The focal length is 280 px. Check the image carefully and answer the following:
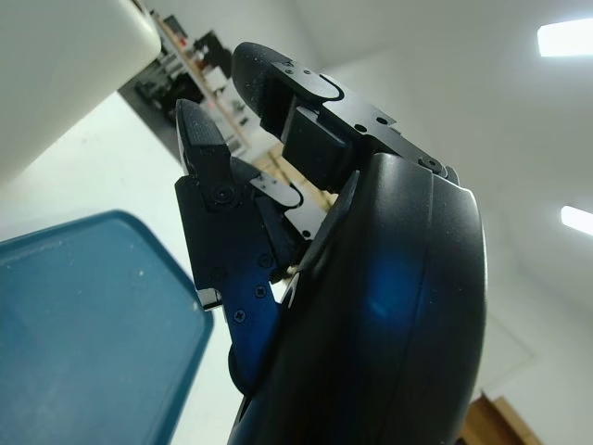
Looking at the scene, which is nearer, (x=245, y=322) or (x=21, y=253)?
(x=245, y=322)

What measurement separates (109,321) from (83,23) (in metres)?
0.20

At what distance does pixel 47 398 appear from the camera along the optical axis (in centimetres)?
15.1

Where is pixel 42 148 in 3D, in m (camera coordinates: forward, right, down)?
(0.179, -0.159, -0.045)

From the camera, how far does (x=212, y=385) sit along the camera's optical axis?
0.28m

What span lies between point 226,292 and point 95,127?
1.394 ft

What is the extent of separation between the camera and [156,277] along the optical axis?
30.0 cm

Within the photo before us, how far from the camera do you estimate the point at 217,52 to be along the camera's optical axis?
3.28m

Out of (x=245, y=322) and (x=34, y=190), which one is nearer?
(x=245, y=322)

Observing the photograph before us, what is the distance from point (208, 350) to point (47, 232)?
195 millimetres

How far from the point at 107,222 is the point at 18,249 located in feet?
0.33

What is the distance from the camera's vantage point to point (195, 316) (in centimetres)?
32.5

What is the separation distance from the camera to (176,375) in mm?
244

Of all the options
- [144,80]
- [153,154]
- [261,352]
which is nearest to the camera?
[261,352]

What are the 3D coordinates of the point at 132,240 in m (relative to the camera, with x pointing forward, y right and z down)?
(0.301, -0.167, 0.025)

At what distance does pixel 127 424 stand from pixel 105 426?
0.02 meters

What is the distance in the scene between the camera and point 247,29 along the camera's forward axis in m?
3.56

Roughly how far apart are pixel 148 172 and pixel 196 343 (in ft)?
0.98

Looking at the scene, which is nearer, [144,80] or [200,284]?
[200,284]

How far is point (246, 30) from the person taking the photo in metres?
3.55

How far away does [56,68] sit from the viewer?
0.14m

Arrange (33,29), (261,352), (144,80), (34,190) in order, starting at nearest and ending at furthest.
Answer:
(261,352), (33,29), (34,190), (144,80)

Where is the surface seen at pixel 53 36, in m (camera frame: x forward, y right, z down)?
(0.133, -0.115, -0.089)
